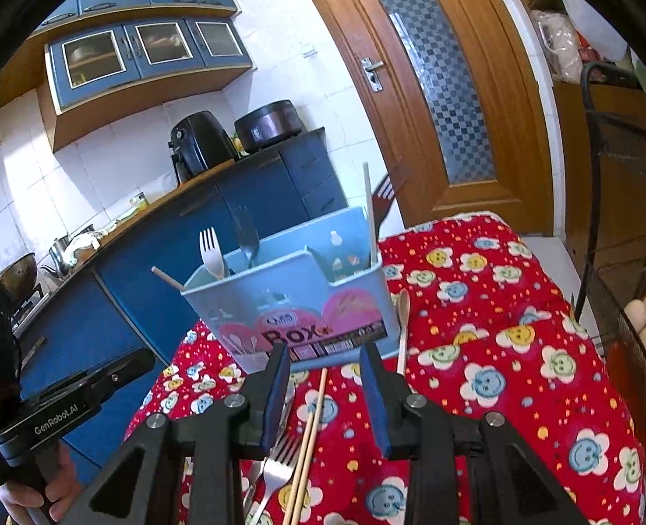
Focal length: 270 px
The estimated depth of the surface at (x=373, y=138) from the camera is 126.9 cm.
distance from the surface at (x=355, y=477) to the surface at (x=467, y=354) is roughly 13.9 cm
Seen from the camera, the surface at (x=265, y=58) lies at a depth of 118.3 cm.
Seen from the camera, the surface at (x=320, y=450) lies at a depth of 18.6 cm.
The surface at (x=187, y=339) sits 44.8 cm from the camera.
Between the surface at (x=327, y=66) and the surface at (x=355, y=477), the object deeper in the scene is the surface at (x=327, y=66).
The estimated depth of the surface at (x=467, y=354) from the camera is 20.0 cm.
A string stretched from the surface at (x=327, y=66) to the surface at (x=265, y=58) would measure 39.0 cm.
